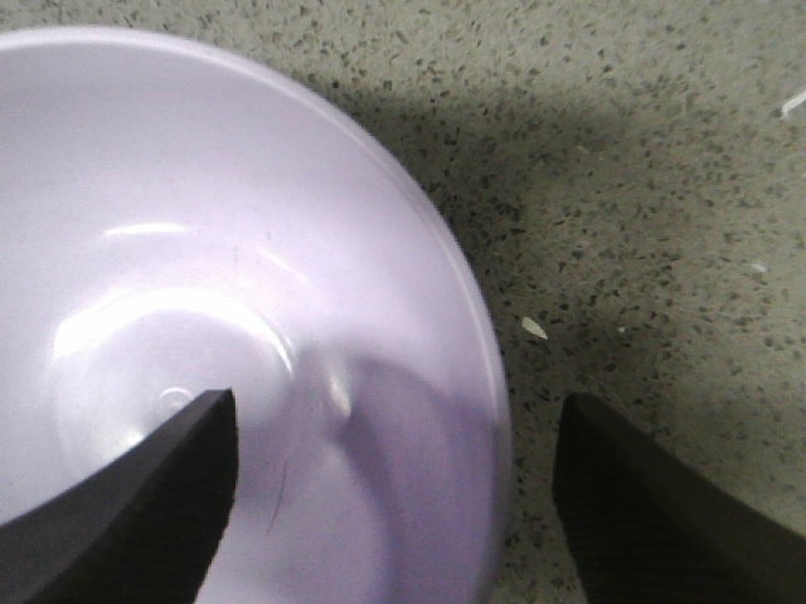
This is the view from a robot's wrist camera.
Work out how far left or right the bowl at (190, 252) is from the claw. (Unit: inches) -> Should be 2.0 inches to the left.
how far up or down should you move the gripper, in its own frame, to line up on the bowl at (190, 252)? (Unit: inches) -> Go 0.9 inches up.
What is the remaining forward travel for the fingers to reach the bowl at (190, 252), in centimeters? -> Estimated 4.1 centimeters.
